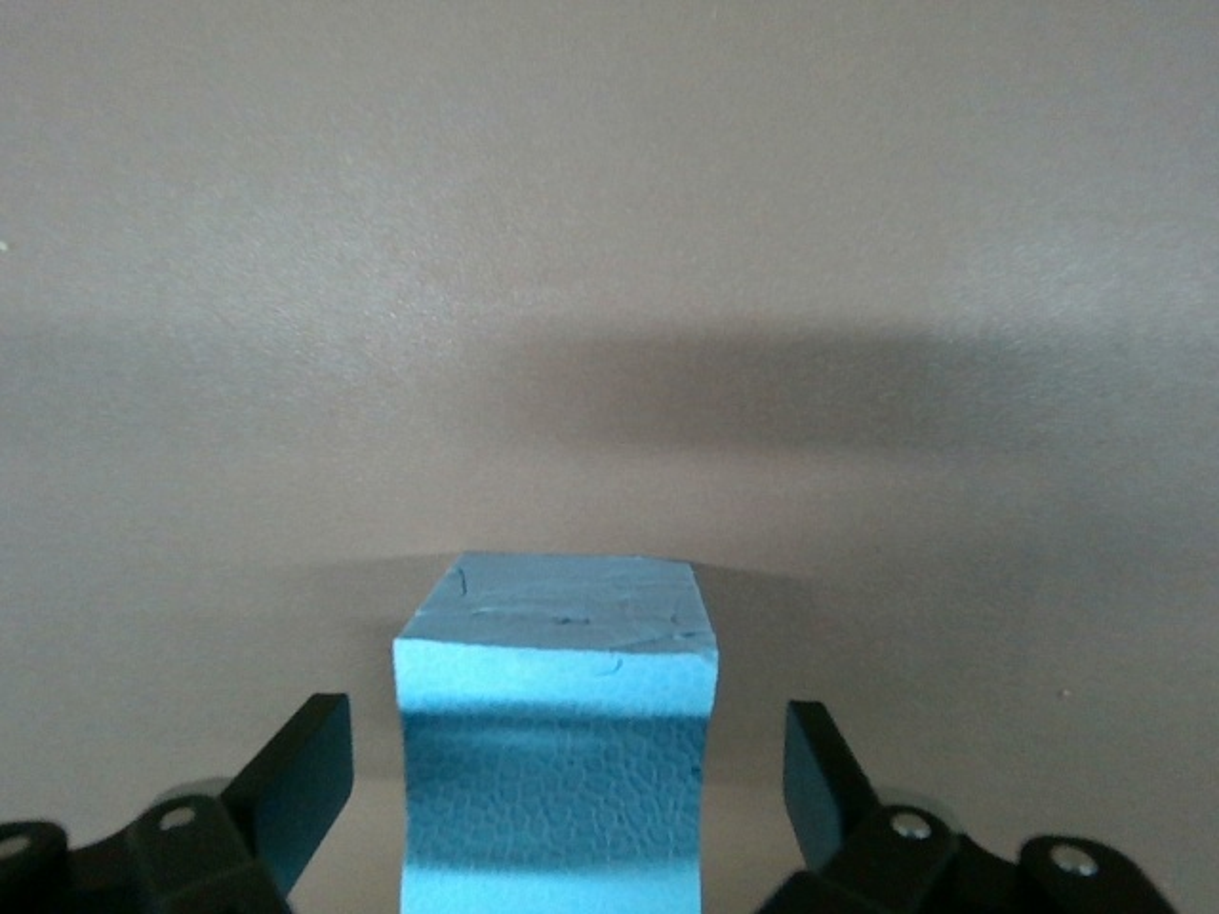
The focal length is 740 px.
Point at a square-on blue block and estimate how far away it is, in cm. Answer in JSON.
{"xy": [557, 675], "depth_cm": 12.7}
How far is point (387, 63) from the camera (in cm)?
17.4
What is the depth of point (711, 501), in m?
0.19
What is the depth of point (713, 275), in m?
0.18
